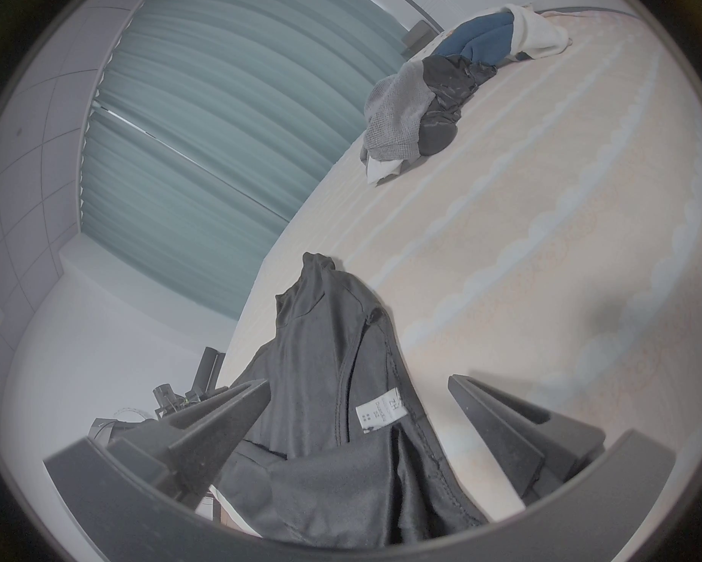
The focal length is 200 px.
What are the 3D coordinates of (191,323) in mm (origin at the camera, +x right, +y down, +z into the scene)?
(-1893, 494, 1924)

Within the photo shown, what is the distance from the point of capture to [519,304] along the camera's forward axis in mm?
89

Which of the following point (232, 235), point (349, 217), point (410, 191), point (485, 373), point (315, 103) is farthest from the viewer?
point (232, 235)

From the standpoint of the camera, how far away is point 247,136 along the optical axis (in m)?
1.094

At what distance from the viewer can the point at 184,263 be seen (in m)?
1.659

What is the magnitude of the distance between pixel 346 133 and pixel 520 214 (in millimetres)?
1442

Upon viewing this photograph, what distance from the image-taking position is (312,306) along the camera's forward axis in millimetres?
289

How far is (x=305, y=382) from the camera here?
208mm

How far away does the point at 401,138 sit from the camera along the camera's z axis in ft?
0.725

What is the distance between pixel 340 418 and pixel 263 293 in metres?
0.685

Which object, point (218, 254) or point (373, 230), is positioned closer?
point (373, 230)

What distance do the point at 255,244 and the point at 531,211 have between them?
1888 millimetres

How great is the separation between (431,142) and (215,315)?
2.757 m

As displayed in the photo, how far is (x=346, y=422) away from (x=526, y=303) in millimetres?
154

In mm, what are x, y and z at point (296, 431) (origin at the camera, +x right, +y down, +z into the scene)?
(-58, 157, 171)

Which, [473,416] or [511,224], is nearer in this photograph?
[473,416]

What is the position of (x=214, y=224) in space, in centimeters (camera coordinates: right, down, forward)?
(-119.0, -49.7, 147.6)

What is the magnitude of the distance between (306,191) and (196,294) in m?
1.784

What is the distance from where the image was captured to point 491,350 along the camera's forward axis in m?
0.091

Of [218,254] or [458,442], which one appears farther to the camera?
[218,254]

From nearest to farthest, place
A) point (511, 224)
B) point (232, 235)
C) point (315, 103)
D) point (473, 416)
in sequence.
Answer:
point (473, 416), point (511, 224), point (315, 103), point (232, 235)

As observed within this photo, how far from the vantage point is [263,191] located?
1.376m

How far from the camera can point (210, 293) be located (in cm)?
198.6
